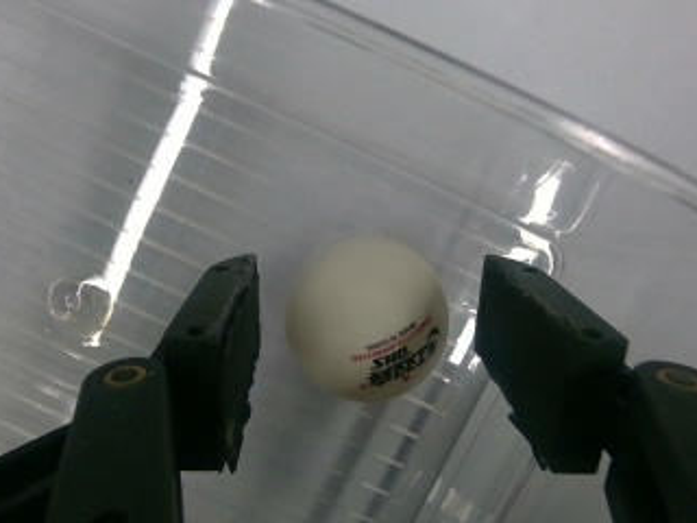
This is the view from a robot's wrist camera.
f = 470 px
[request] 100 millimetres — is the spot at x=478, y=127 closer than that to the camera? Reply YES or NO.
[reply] NO
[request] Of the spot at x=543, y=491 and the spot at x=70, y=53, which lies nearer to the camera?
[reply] the spot at x=70, y=53
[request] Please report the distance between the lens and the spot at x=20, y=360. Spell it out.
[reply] one hundred fifty-one millimetres
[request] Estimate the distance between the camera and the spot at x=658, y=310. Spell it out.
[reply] one hundred fifty-four millimetres
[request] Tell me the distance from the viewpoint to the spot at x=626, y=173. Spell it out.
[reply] one hundred forty-eight millimetres
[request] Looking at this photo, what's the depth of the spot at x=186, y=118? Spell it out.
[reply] one hundred forty-one millimetres
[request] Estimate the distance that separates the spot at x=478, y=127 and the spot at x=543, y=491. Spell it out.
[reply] one hundred twenty-two millimetres
